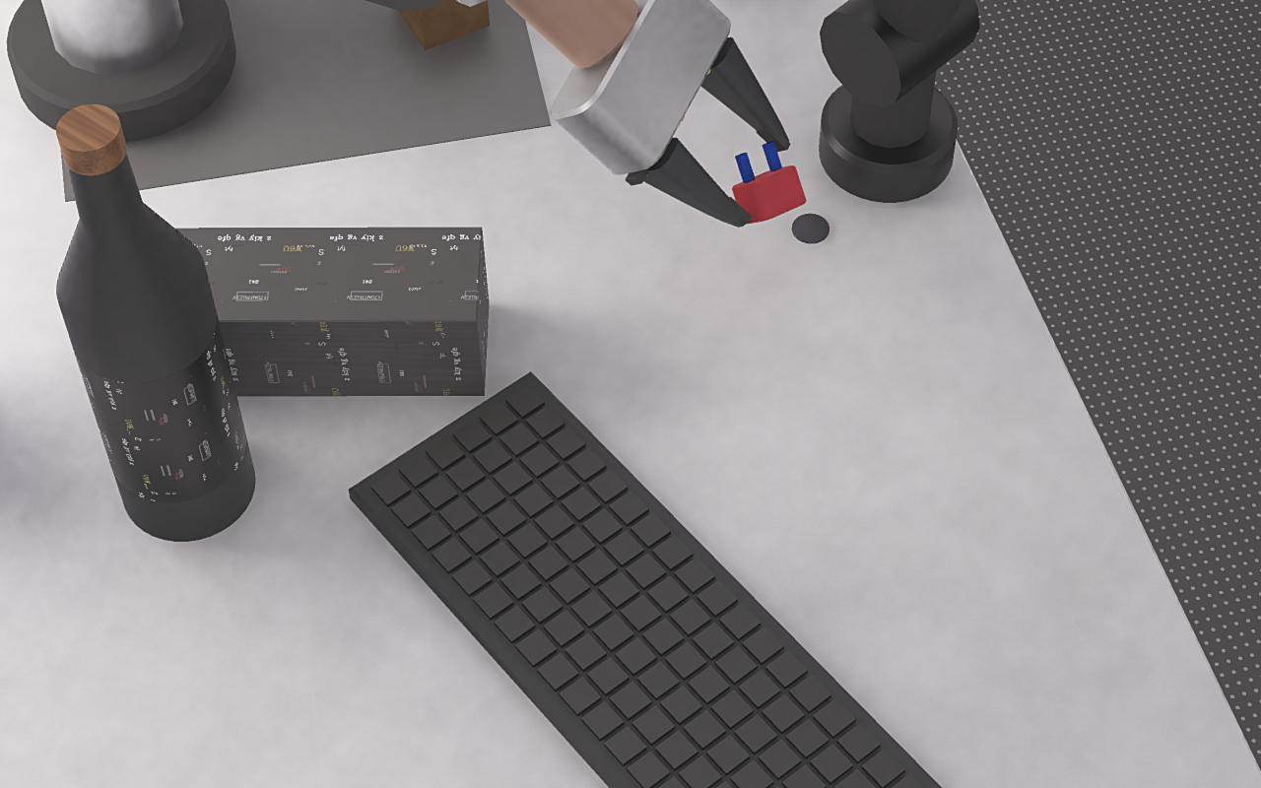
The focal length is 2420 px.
[INFO] the coin located at (810,229) / the plug located at (767,187) distance: 0.1 m.
[INFO] measured distance the box located at (350,308) to the keyboard located at (617,611): 0.2 m.
[INFO] estimated depth of the keyboard located at (617,611): 1.3 m.
[INFO] farther of the coin located at (810,229) and pixel (160,430): The coin located at (810,229).
